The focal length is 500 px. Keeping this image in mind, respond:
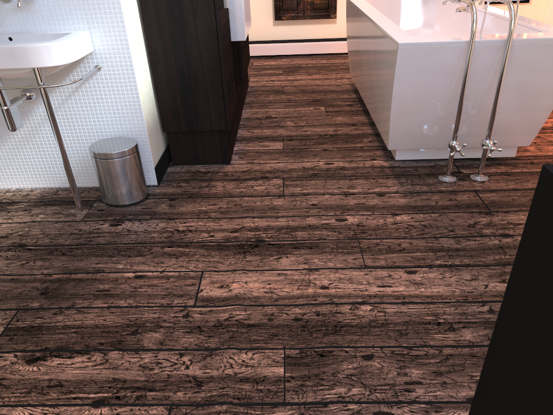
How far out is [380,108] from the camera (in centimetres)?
276

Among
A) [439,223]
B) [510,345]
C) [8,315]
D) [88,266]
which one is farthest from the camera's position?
[439,223]

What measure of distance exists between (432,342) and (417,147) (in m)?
1.37

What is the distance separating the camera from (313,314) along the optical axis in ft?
5.37

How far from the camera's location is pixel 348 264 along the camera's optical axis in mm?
1882

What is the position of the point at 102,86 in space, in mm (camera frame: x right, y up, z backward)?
(-797, 553, -2313)

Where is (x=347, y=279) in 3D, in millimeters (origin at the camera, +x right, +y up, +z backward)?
(256, -260, -1797)

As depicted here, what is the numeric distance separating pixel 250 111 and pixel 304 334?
7.87 feet

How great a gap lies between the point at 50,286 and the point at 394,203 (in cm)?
148

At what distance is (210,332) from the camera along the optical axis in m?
1.58

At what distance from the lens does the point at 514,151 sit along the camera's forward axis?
267 cm

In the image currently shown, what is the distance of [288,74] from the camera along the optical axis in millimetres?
4673

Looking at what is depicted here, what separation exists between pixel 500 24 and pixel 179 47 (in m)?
1.79

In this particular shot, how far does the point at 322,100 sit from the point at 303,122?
566mm

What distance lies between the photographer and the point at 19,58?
191 centimetres

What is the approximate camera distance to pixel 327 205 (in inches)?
91.0

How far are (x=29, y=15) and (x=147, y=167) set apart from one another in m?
0.82

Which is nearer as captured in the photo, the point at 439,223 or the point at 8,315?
the point at 8,315

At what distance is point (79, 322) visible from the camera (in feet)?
5.38

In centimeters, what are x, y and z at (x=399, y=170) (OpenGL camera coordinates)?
(64, 19, -263)

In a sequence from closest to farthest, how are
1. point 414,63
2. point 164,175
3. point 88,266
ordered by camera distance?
point 88,266 → point 414,63 → point 164,175

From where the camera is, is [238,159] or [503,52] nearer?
[503,52]
